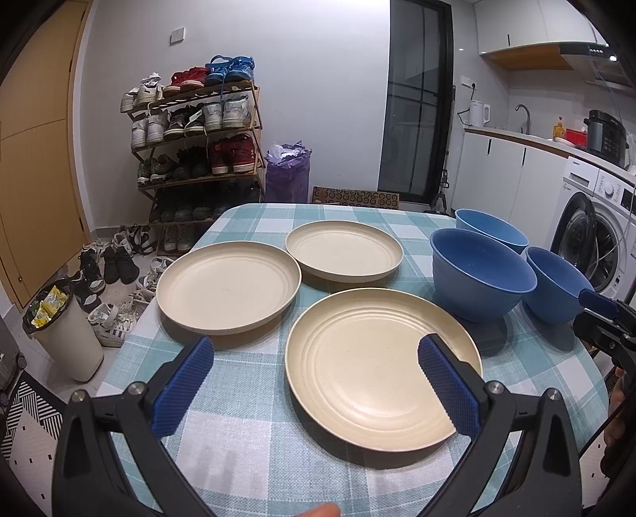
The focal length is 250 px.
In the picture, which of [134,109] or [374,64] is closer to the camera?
[134,109]

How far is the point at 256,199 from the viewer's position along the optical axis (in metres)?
1.143

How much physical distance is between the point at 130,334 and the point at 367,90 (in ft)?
4.457

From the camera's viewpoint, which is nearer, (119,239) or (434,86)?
(119,239)

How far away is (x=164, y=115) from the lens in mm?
824

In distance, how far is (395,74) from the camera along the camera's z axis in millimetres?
1442

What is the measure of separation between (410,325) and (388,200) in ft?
3.834

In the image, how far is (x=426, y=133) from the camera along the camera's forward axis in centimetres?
170.6

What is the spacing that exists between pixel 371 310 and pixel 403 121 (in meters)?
1.955

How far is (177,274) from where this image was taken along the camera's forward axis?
0.317m

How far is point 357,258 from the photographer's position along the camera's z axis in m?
0.414

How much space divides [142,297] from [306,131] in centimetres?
108.7

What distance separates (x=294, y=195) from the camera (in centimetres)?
103.2

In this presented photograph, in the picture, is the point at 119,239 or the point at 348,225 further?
the point at 119,239

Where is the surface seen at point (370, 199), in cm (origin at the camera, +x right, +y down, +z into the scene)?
(30.0, -35.9, 129.3)

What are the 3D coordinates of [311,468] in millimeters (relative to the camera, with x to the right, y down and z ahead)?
(-3, 155, 138)

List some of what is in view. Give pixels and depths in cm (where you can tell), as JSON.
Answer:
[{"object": "bin", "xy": [64, 334]}, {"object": "table", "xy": [247, 438], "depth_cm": 15.6}, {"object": "shoe rack", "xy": [195, 143], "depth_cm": 102.9}, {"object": "washing machine", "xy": [588, 235]}]

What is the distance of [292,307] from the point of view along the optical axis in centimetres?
30.0
